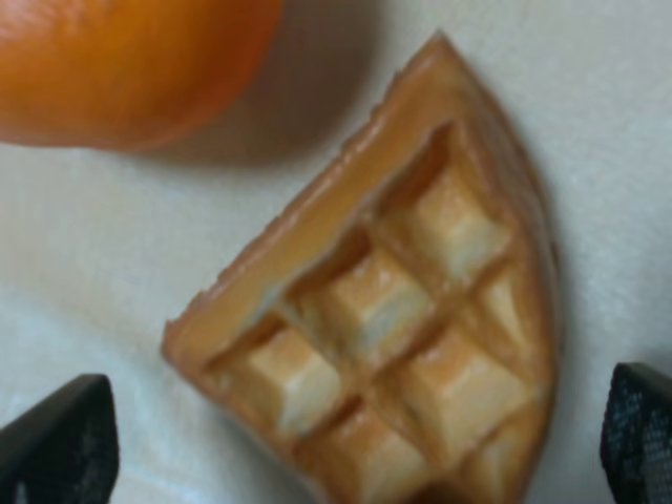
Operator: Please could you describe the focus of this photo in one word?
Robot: Blurry
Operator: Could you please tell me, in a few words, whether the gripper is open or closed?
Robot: It is open.
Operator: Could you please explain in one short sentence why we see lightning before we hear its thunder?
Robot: Light travels through air much faster than sound does.
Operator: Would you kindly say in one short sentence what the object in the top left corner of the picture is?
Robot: It looks like a round orange fruit, such as a tangerine.
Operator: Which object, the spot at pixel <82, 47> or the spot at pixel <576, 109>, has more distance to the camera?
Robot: spot at pixel <576, 109>
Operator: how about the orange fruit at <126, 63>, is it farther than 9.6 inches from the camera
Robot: No
